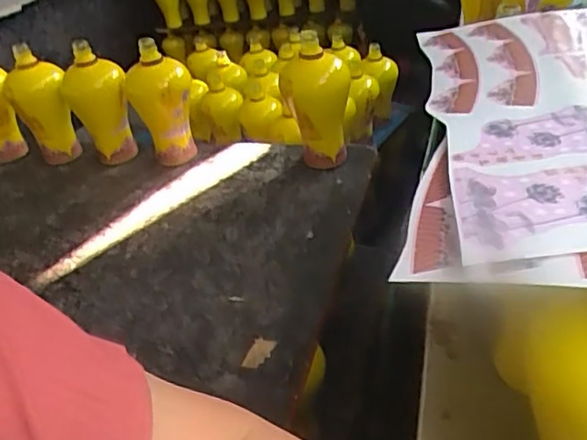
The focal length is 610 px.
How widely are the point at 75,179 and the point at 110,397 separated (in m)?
0.81

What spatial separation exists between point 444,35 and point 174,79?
17.17 inches

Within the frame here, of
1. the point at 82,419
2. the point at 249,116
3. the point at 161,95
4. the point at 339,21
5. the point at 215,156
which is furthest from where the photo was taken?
the point at 339,21

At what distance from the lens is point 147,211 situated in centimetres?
91.5

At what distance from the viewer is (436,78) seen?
1.776 feet

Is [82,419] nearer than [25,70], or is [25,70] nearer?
[82,419]

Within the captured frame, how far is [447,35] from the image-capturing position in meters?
0.60

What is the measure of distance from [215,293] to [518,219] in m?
0.46

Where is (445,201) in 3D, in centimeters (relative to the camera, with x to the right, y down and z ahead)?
(9.8, -1.2, 39.2)

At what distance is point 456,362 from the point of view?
0.52 m

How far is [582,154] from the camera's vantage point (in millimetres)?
390

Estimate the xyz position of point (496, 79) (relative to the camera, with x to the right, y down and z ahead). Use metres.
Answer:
(0.167, -0.116, 0.501)

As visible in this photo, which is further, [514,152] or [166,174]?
[166,174]

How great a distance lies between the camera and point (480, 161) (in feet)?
1.34

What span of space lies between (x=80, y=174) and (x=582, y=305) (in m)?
0.87

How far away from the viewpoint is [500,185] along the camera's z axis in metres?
0.38

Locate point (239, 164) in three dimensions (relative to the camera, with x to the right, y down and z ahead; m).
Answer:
(-0.085, -0.089, 0.969)

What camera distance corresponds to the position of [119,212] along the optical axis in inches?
35.90

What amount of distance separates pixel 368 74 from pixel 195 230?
60.9 cm

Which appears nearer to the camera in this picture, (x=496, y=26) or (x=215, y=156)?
(x=496, y=26)

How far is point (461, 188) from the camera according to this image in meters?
0.39

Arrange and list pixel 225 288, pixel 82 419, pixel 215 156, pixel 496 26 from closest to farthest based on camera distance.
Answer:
pixel 82 419
pixel 496 26
pixel 225 288
pixel 215 156

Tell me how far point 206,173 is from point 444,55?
1.600 feet
